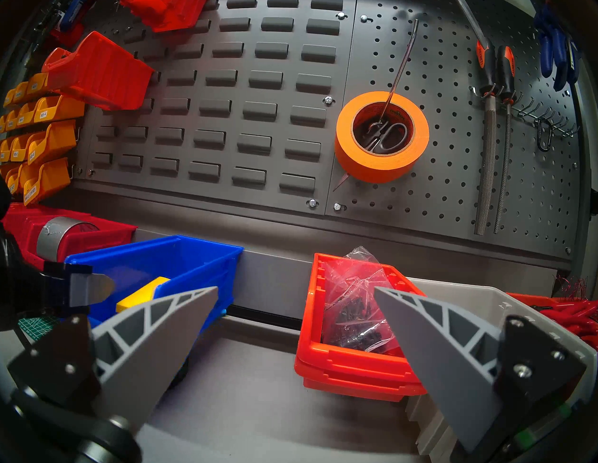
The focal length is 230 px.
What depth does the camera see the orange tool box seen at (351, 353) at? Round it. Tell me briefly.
I'd say 16 cm.
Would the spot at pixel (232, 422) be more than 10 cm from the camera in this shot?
Yes
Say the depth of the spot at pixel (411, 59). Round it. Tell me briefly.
Close to 30 cm.
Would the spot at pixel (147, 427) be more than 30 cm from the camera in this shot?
No
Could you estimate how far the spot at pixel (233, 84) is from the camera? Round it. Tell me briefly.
The spot at pixel (233, 84) sits about 33 cm away.
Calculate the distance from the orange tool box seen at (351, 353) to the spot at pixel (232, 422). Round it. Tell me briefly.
Best guess: 16 cm.
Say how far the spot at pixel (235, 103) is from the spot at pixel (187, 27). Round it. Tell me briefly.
17 cm or so.
